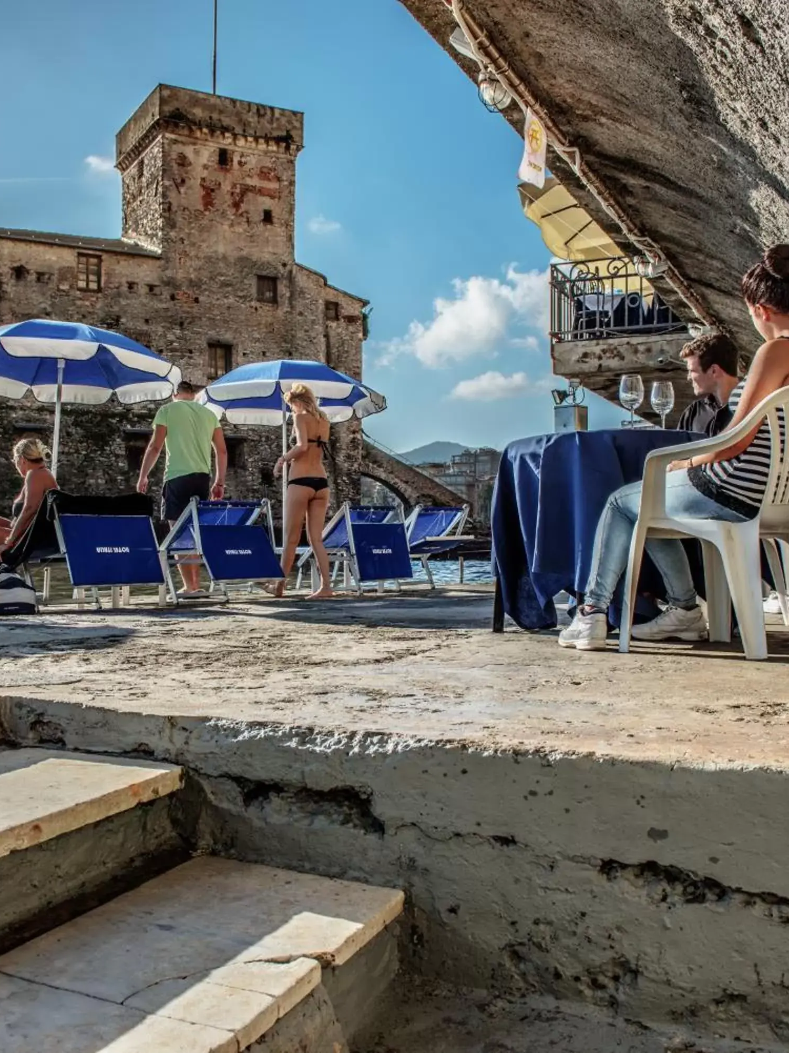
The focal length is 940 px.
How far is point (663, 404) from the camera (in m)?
3.721
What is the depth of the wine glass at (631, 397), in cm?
378.5
